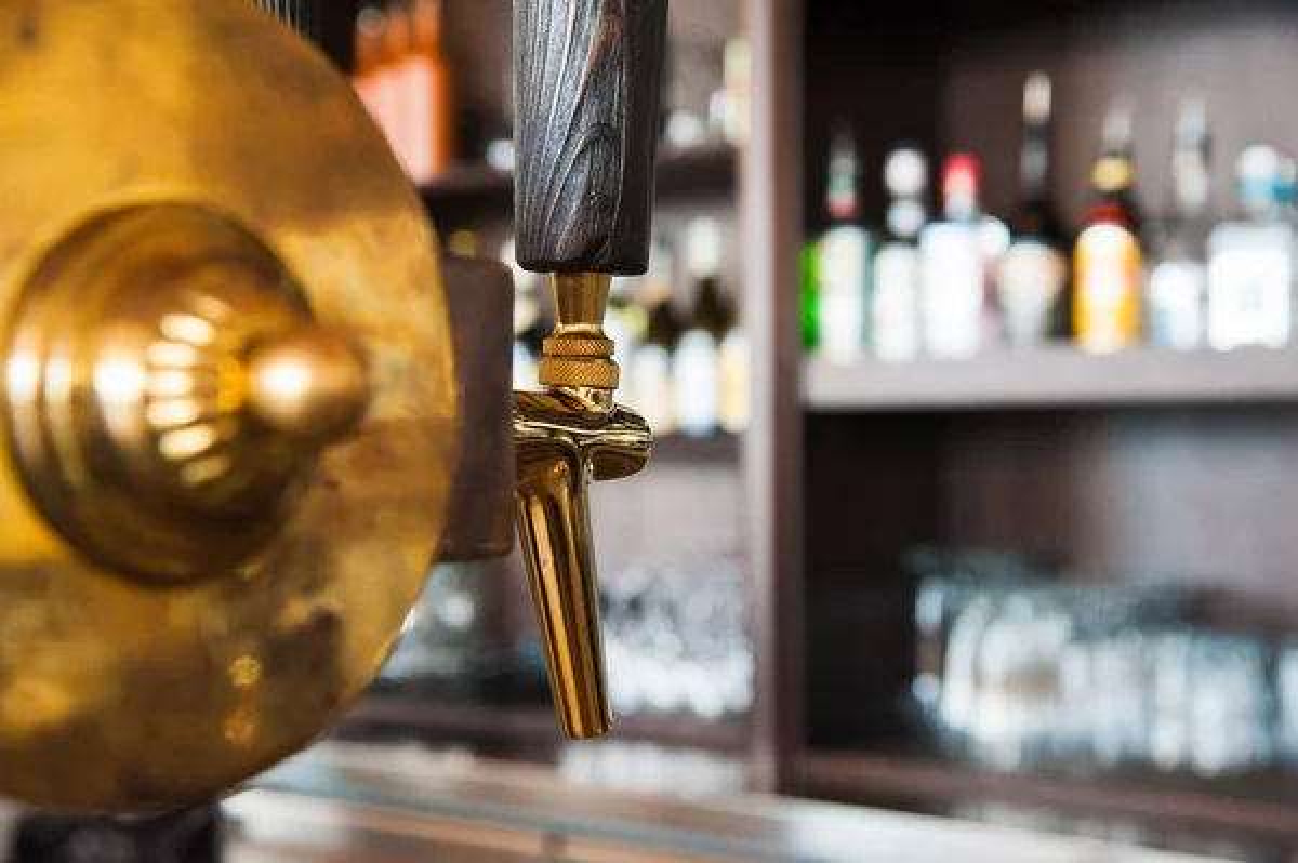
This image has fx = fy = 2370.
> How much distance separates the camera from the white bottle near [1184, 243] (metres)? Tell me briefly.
Looks like 2.83 m.
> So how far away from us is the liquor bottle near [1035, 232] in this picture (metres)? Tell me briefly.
Close to 2.95 m.
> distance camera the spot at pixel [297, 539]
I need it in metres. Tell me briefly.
1.13 m or so.
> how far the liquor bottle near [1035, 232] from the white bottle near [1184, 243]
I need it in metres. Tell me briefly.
I get 0.20 m.
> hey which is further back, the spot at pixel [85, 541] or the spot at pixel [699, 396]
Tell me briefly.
The spot at pixel [699, 396].
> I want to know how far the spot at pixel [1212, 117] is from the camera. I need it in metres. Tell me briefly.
Roughly 2.92 m.
